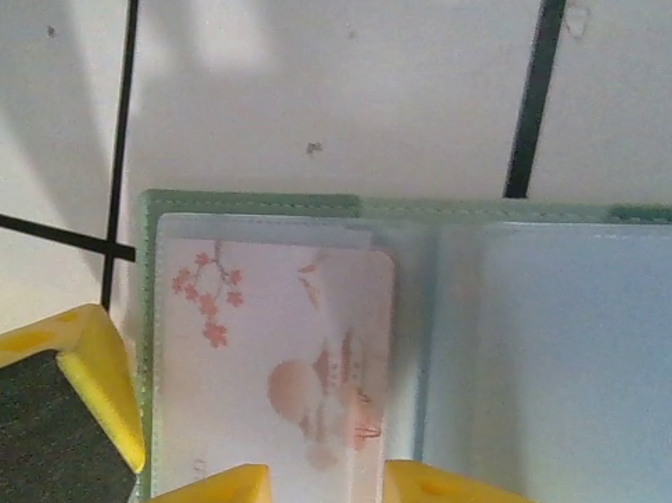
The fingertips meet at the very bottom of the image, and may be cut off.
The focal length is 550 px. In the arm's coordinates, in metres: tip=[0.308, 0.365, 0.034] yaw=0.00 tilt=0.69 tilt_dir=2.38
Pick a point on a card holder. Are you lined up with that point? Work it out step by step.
Card holder: at (572, 367)
Where the gripper would land if lowered vertically: (376, 458)
Offset right in the image ≈ 0.037 m
Offset up in the image ≈ 0.021 m
Image right, in the arm's axes = (cos(yaw), sin(yaw)) = (cos(0.00), sin(0.00)) = (1.000, 0.000)
Image up, in the arm's axes = (-sin(yaw), cos(yaw)) = (0.000, 1.000)
Move = offset right · image right + offset up · image up = 0.037 · (1.000, 0.000) + 0.021 · (0.000, 1.000) = (0.037, 0.021) m
New position = tip + move = (0.308, 0.365) + (0.037, 0.021) = (0.345, 0.386) m
Length of the move = √(0.037² + 0.021²) = 0.043 m
Lined up (within 0.02 m)? 0.043 ≥ 0.02, so no
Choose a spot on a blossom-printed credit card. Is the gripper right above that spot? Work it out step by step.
Blossom-printed credit card: at (275, 331)
Where the gripper would land if lowered vertically: (376, 458)
Offset right in the image ≈ -0.023 m
Offset up in the image ≈ 0.025 m
Image right, in the arm's axes = (cos(yaw), sin(yaw)) = (cos(0.00), sin(0.00)) = (1.000, 0.000)
Image up, in the arm's axes = (-sin(yaw), cos(yaw)) = (0.000, 1.000)
Move = offset right · image right + offset up · image up = -0.023 · (1.000, 0.000) + 0.025 · (0.000, 1.000) = (-0.023, 0.025) m
New position = tip + move = (0.308, 0.365) + (-0.023, 0.025) = (0.285, 0.390) m
Length of the move = √((-0.023)² + 0.025²) = 0.034 m
Lined up (within 0.02 m)? 0.034 ≥ 0.02, so no
